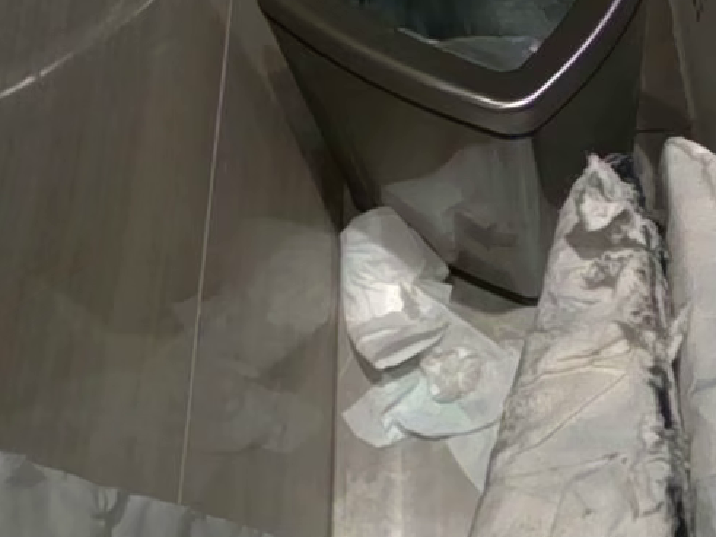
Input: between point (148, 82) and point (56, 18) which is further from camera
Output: Checking point (148, 82) against point (56, 18), the farther from the camera turns out to be point (148, 82).
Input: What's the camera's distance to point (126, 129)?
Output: Judging by eye, point (126, 129) is 17.7 inches from the camera.
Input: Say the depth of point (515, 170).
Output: The range from the camera to point (515, 170) is 22.8 inches.
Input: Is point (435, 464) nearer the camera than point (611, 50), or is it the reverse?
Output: Comparing how far point (435, 464) and point (611, 50) are from the camera, the nearer is point (611, 50).
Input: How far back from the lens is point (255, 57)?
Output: The camera sees point (255, 57) at a depth of 25.9 inches.
